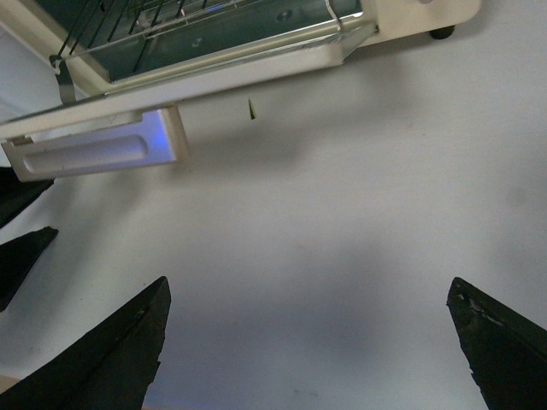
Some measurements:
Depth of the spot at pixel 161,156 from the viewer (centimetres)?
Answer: 18.7
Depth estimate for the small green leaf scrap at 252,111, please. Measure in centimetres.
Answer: 30.9
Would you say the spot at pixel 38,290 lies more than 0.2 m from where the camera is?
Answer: Yes
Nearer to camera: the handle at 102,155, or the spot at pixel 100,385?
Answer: spot at pixel 100,385
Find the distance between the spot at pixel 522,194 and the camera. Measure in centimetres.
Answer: 19.3
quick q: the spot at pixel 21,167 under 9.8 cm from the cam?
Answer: No
